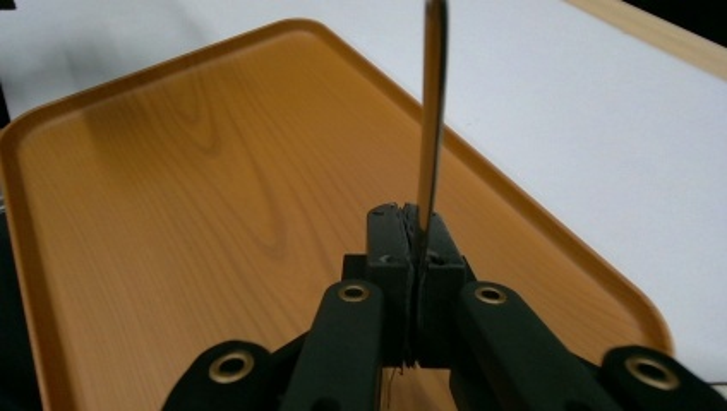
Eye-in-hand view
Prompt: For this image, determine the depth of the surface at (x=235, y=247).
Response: Estimated at 22.6cm.

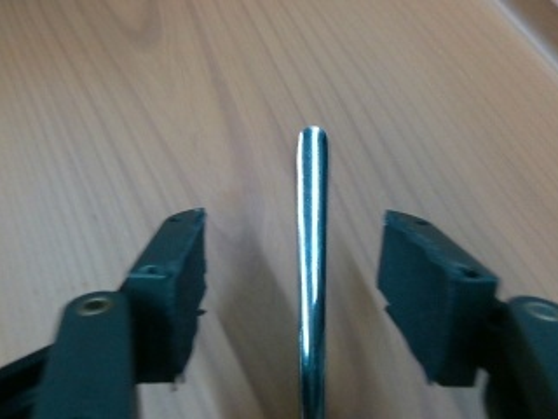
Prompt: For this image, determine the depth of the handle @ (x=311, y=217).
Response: Estimated at 12.7cm.

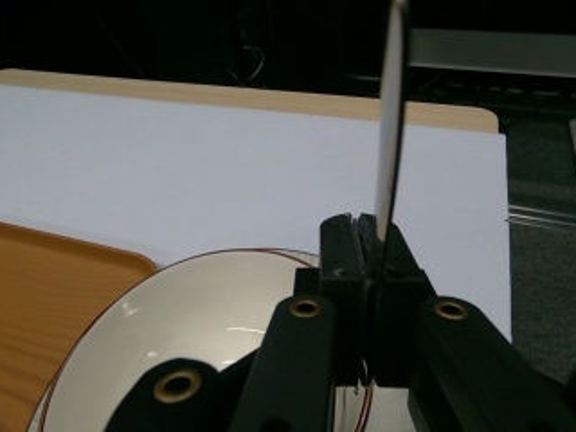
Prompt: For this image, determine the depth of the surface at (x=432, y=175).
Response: Estimated at 33.3cm.

